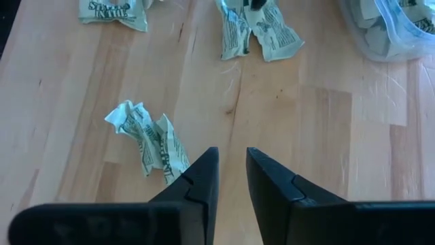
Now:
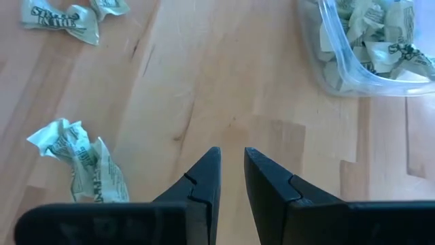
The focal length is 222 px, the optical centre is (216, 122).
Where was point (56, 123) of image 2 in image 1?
[123, 105]
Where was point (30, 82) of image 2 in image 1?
[94, 71]
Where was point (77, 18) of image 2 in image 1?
[128, 7]
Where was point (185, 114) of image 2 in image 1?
[234, 89]
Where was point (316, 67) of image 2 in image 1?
[357, 35]
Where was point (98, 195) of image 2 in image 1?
[166, 166]
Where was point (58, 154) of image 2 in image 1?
[128, 131]
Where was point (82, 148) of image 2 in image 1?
[147, 126]
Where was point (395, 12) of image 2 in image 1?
out of view
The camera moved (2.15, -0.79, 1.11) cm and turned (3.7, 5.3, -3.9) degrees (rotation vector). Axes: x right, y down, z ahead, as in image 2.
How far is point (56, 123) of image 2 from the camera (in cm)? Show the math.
Match in image 1: (123, 105)
Lens distortion: small
With the camera's turn undone = (123, 105) rotated by (-3.7, -5.3, 3.9) degrees = (99, 112)
Parallax in x = 99 - 56 = 43 px
Pixels from centre = 99 - 216 = -117 px
Depth = (focal length * move right - pixels from centre * move ahead) / parallax = (222 * 2.15 - (-117) * 1.11) / 43 = (477.3 - (-129.87)) / 43 = 607.17 / 43 = 14.1 cm
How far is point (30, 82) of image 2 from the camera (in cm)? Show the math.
Match in image 1: (94, 71)
Lens distortion: small
With the camera's turn undone = (94, 71) rotated by (-3.7, -5.3, 3.9) degrees = (71, 74)
Parallax in x = 71 - 30 = 41 px
Pixels from centre = 71 - 216 = -145 px
Depth = (focal length * move right - pixels from centre * move ahead) / parallax = (222 * 2.15 - (-145) * 1.11) / 41 = (477.3 - (-160.95)) / 41 = 638.25 / 41 = 15.6 cm
